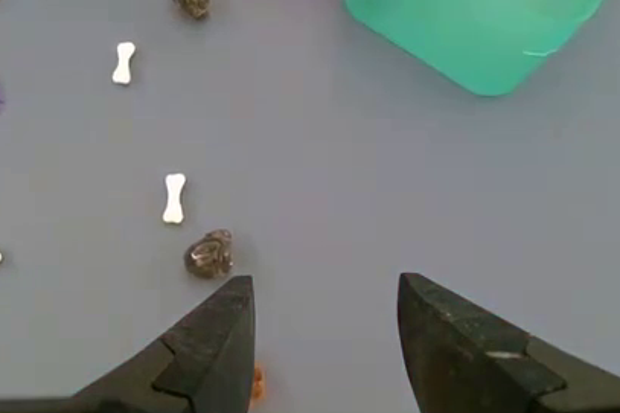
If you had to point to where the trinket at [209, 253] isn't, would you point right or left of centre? Right
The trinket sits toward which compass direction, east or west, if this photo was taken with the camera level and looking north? West
